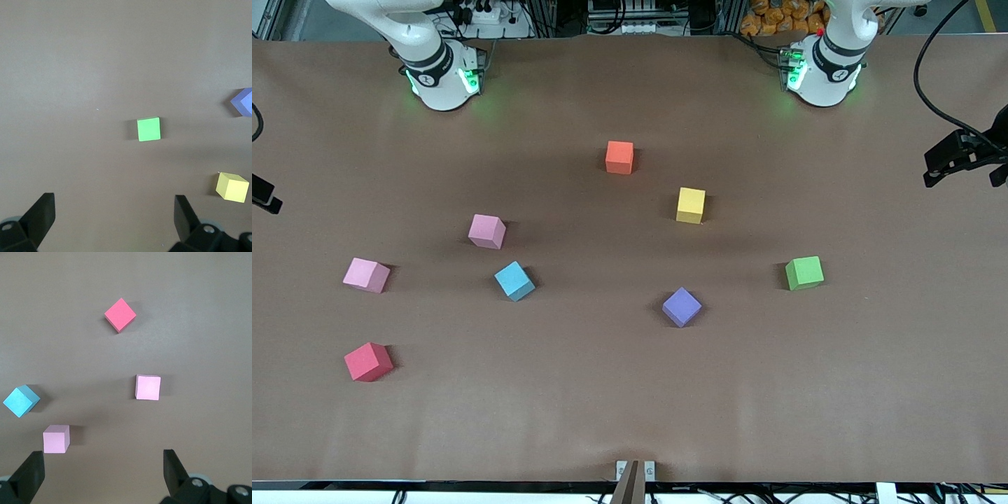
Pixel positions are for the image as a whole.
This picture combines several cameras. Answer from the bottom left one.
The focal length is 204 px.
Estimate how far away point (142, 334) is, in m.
0.579
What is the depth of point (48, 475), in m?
0.638
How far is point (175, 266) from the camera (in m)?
0.556
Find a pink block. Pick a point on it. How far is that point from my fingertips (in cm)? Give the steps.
Where the fingertips would meet: at (104, 452), depth ≈ 16.4 cm
Pink block: at (56, 438), depth ≈ 55.4 cm
Forward = object depth - fingertip depth = 55.4 - 16.4 = 39.0 cm
Right of the fingertips ≈ -15.7 cm
Down from the fingertips ≈ 10.2 cm
Straight-line distance = sqrt(forward^2 + right^2 + down^2) = sqrt(39.0^2 + (-15.7)^2 + 10.2^2) = 43.3 cm
